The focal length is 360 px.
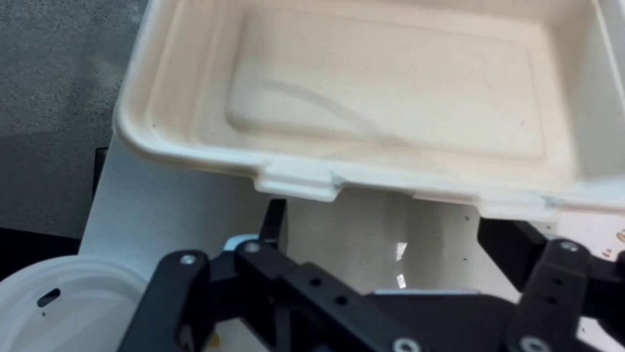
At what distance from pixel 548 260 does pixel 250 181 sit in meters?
0.136

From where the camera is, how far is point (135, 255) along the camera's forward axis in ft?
0.580

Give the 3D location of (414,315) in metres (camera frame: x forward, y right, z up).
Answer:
(0.088, 0.024, -0.034)

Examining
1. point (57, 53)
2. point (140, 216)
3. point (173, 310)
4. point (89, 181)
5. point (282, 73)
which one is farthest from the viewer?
point (57, 53)

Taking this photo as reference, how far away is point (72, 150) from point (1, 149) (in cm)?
19.3

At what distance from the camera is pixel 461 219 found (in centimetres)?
19.5

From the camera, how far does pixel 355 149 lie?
0.652ft

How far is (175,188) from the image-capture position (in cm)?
18.6

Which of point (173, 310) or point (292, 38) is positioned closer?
point (173, 310)

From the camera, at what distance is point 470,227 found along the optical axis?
194mm

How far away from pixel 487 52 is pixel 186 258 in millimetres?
213

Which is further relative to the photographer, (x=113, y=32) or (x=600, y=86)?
(x=113, y=32)

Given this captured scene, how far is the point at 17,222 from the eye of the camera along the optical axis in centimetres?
98.0

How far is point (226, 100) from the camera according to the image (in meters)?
0.203

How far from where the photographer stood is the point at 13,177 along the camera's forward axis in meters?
1.010

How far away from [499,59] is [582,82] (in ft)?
0.155

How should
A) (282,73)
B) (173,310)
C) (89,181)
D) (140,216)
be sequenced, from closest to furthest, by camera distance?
(173,310), (140,216), (282,73), (89,181)

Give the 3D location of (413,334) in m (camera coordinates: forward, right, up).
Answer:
(0.073, 0.020, -0.032)

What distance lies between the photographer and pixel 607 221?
203 mm

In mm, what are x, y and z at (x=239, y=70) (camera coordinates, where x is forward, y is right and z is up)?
(209, -44, 62)

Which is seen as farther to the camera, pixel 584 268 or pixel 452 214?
pixel 452 214

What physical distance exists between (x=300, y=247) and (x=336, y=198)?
0.032 m

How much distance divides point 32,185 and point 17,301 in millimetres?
1074
